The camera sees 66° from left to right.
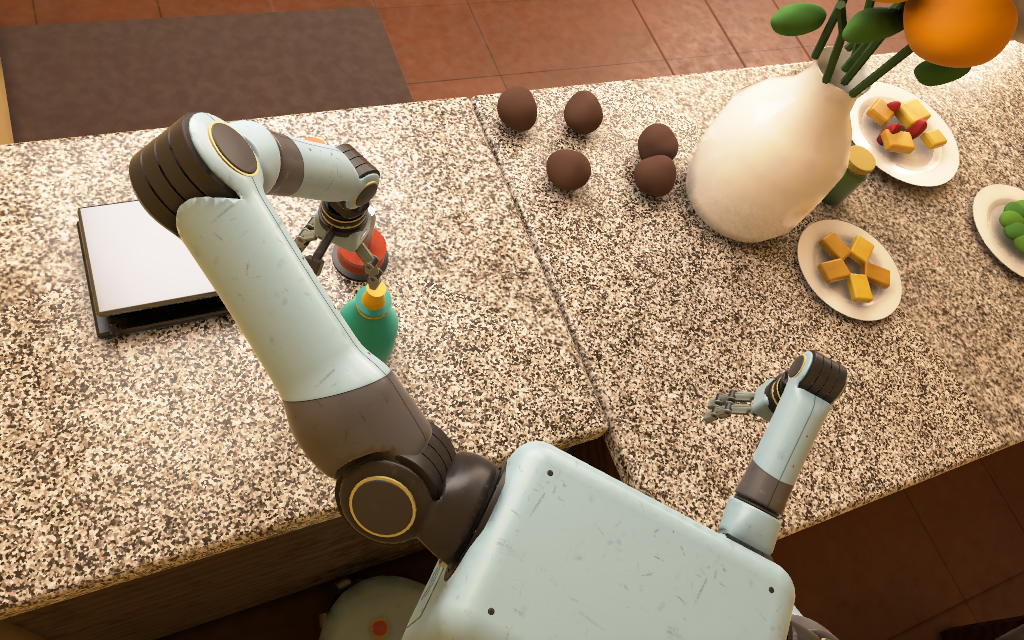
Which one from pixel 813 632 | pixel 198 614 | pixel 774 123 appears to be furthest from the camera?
pixel 198 614

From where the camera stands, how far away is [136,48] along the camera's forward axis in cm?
275.1

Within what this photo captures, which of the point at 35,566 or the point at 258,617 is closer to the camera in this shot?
the point at 35,566

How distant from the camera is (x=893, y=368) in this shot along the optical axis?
1.789m

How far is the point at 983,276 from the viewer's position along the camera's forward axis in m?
2.008

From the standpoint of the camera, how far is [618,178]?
1834 mm

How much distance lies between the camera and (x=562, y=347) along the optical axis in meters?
1.585

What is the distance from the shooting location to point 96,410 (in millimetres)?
1296

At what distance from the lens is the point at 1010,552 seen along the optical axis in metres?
2.755

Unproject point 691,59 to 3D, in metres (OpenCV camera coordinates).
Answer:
(0.802, -1.165, 3.518)

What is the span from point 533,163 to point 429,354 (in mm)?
549

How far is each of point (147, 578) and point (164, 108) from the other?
1837 mm

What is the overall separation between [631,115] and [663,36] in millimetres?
1818

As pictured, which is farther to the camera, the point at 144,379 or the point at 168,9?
the point at 168,9

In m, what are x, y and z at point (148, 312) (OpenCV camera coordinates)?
(-0.635, -0.013, 1.376)

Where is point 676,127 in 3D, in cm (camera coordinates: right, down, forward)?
(41.0, -48.0, 196.3)

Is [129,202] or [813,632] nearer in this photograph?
[813,632]

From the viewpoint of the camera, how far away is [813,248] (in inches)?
73.97

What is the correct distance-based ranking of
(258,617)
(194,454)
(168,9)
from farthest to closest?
1. (168,9)
2. (258,617)
3. (194,454)

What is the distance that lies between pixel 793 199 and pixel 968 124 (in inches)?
40.01

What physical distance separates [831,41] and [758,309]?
8.808ft

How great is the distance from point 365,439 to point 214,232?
0.227 meters

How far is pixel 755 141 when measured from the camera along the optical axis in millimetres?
1616
